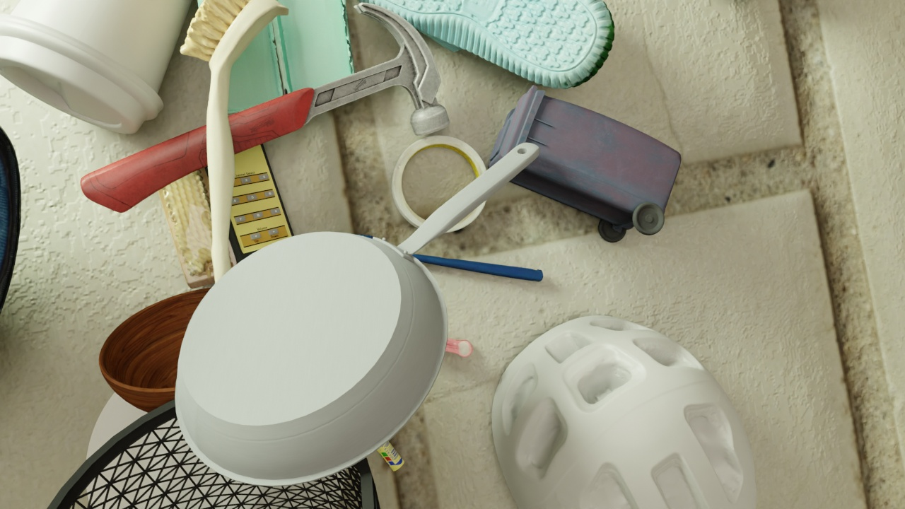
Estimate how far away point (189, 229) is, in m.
0.56
